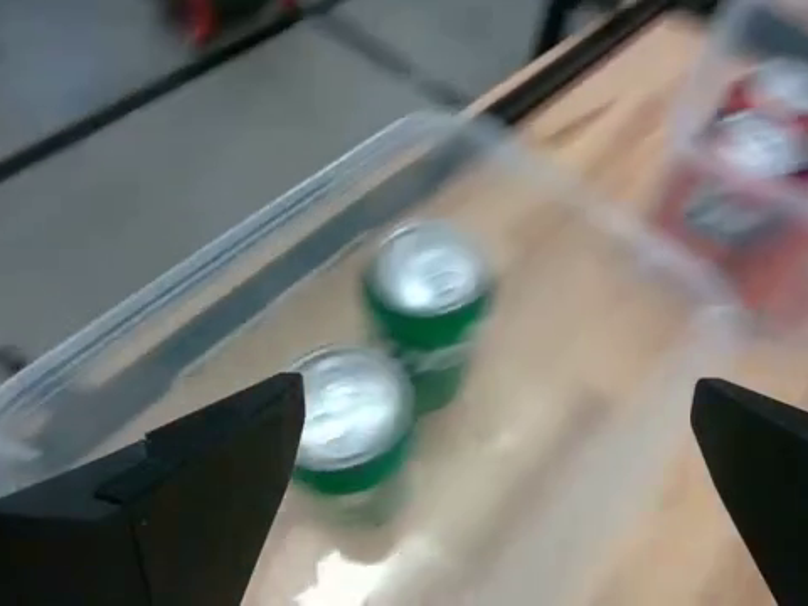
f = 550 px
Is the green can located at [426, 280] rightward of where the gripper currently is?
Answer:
no
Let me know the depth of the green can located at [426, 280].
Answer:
around 25.2 centimeters
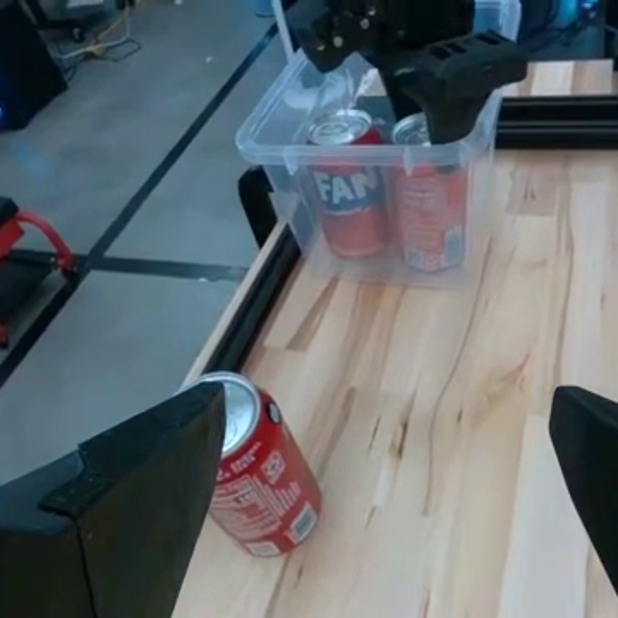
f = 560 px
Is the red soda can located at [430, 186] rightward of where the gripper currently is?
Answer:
yes
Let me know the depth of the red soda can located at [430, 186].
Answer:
around 40.3 centimeters
